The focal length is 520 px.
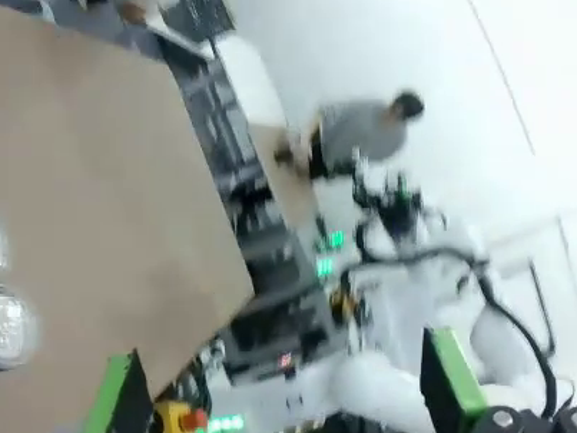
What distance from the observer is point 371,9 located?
4.12 metres

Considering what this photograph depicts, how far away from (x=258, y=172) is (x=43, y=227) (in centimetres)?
205.4

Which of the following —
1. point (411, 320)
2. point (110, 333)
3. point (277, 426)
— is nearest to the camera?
point (110, 333)

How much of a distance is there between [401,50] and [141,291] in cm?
387.7

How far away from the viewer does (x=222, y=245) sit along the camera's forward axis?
1.16m

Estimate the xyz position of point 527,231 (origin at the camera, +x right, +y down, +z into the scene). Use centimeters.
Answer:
(208.4, 13.7, 418.9)

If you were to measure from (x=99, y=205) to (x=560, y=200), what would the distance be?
4.27 meters

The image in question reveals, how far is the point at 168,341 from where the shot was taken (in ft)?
2.58

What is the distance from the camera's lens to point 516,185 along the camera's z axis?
13.588ft

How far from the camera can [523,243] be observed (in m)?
4.21

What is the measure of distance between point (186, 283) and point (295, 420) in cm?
37.6

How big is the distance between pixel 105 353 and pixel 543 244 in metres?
4.33

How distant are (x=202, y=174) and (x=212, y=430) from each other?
0.58m

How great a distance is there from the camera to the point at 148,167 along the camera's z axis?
93.4 cm

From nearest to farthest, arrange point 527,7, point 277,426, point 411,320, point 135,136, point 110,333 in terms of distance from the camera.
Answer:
point 110,333, point 135,136, point 277,426, point 411,320, point 527,7

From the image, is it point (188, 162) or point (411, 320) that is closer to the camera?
point (188, 162)

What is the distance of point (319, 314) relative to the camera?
2.90 meters

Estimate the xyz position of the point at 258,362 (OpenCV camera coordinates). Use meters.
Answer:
(-0.183, 0.902, 3.120)

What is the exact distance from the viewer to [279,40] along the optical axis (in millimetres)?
4303

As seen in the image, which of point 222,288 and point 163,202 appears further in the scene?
point 222,288

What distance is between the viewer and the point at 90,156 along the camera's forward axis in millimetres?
752

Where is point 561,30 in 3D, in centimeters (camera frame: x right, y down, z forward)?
(236.0, -157.3, 382.9)

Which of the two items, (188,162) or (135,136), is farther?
(188,162)
